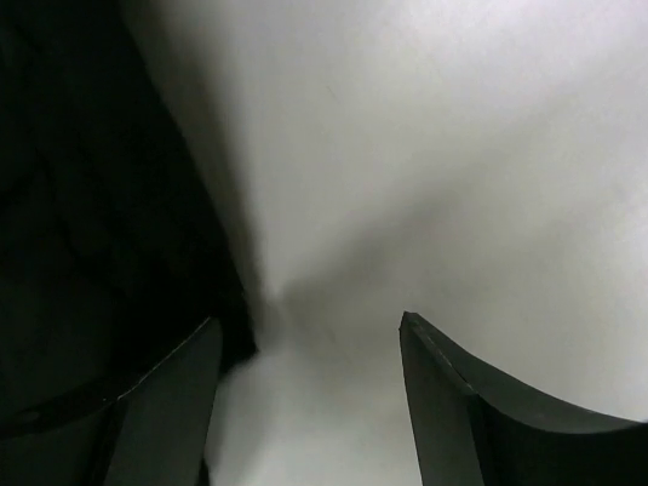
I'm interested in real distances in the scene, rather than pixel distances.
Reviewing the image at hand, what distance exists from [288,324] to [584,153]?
116mm

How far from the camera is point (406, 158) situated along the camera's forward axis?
147 millimetres

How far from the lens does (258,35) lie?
154mm

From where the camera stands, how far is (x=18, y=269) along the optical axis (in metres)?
0.160

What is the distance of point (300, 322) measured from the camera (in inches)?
7.21

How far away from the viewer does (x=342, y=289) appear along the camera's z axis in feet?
0.560

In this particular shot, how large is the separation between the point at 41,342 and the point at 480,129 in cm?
16.0

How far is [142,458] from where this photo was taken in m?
0.084

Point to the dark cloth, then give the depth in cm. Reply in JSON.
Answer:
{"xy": [58, 212], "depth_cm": 16.0}

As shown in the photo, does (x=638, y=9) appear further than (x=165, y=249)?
No

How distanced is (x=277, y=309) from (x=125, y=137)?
8.1 cm

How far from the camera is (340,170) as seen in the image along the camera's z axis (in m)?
0.157

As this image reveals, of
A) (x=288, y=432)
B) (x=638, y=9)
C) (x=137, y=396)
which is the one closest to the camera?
(x=137, y=396)

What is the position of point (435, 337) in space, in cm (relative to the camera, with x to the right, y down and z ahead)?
(2.8, 2.3, 11.8)

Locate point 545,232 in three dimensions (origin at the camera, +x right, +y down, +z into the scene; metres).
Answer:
(0.064, -0.003, 0.137)

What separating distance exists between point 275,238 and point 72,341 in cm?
8.0

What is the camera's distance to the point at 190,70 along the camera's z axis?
0.168 m

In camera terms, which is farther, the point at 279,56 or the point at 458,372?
the point at 279,56
